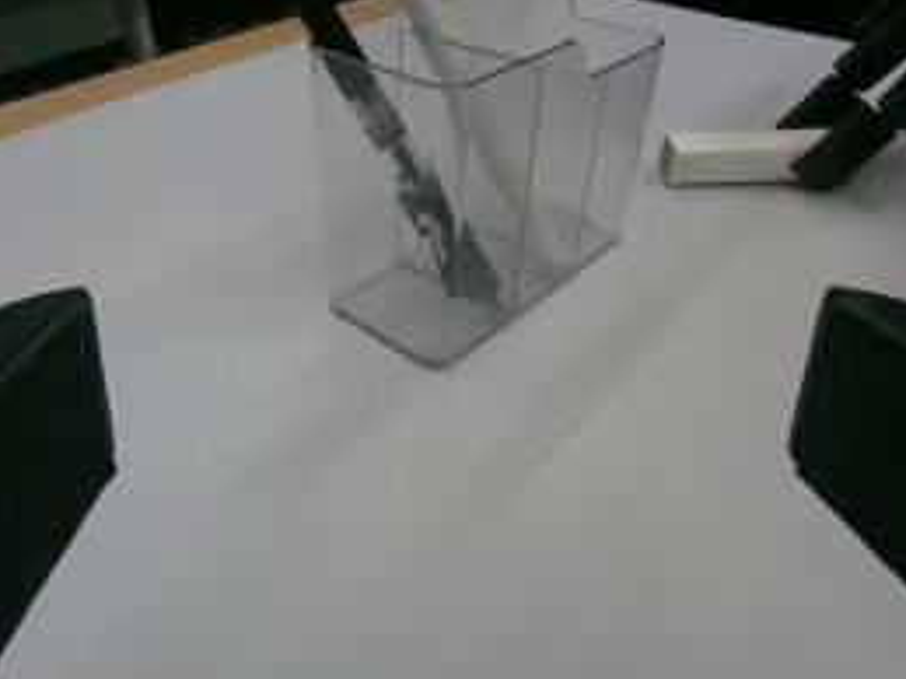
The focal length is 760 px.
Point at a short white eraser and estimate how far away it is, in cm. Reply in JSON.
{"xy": [704, 155], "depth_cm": 36.2}
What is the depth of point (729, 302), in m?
0.301
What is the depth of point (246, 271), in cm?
32.0
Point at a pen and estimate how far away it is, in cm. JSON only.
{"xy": [463, 267], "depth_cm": 24.9}
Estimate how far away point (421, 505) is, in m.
0.224
